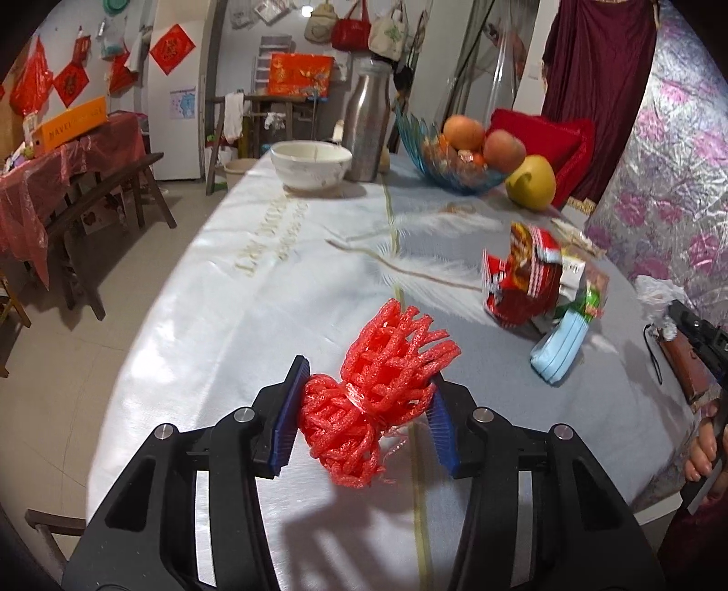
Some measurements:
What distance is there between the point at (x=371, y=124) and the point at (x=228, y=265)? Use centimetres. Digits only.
31.7

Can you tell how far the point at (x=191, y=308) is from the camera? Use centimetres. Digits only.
19.2

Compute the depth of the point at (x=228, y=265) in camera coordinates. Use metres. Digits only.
0.237

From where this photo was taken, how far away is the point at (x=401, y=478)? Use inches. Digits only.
5.2

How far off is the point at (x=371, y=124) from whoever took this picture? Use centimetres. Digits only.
39.1

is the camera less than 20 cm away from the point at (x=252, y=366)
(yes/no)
yes

